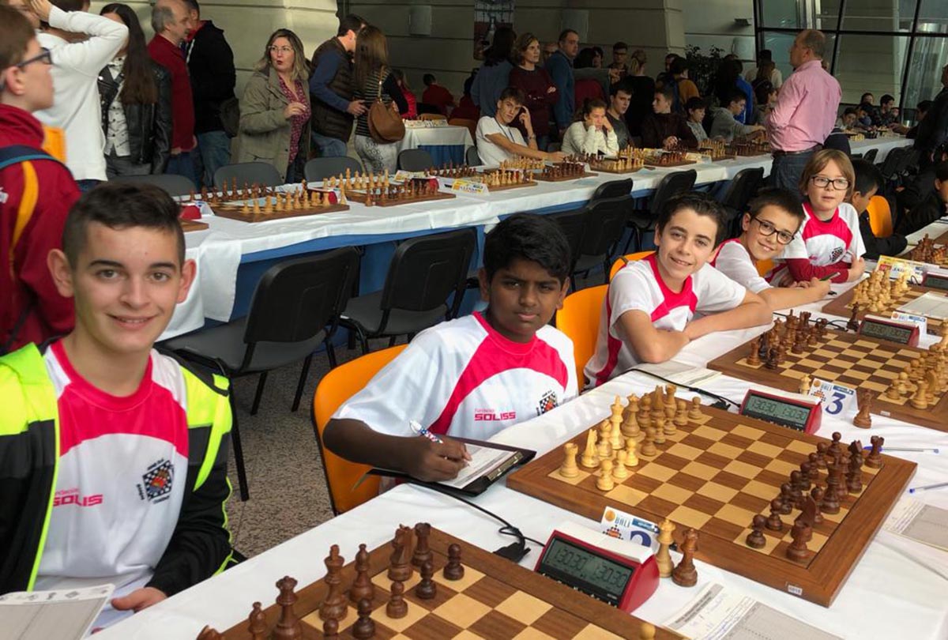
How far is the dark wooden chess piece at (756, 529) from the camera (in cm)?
147.3
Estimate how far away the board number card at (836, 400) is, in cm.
219.5
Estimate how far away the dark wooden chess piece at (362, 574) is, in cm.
122.3
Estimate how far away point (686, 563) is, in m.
1.38
